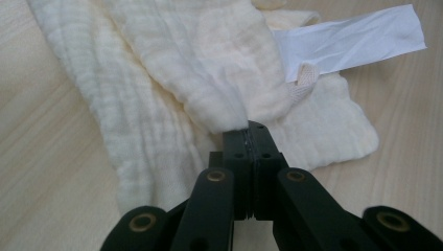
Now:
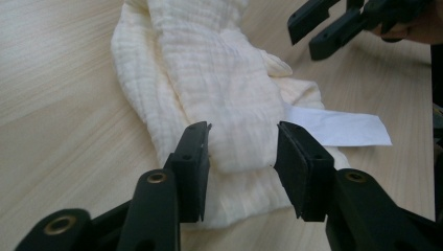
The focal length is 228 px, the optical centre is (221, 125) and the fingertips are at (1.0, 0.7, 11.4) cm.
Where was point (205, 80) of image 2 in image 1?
[165, 21]
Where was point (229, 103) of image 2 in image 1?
[200, 52]
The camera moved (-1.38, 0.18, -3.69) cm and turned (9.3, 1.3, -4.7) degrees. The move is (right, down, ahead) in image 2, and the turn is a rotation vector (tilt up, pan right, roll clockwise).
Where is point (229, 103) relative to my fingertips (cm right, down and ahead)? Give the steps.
Same point in image 1: (200, 52)
Lens distortion: small
Corrected for the turn = (200, 52) rotated by (-9.3, -1.3, 4.7) degrees = (200, 89)
Parallax in x = 200 − 229 = -29 px
Pixels from centre = 200 − 221 = -21 px
Depth = (focal length × move right − pixels from centre × move ahead) / parallax = (228 × (-1.38) − (-21) × (-3.69)) / (-29) = (-314.64 − 77.49) / (-29) = -392.13 / (-29) = 13.5 cm
Right of the camera = (x − centre x) × depth / focal length = (229 − 221) × 13.5 / 228 = 0.5 cm
Down from the camera = (y − centre y) × depth / focal length = (103 − 125) × 13.5 / 228 = -1.3 cm
Offset = (right, down, depth) − fingertips = (0.5, -1.3, 13.5) − (1.0, 0.7, 11.4) = (-0.5, -2.0, 2.1) cm
Between the fingers? no
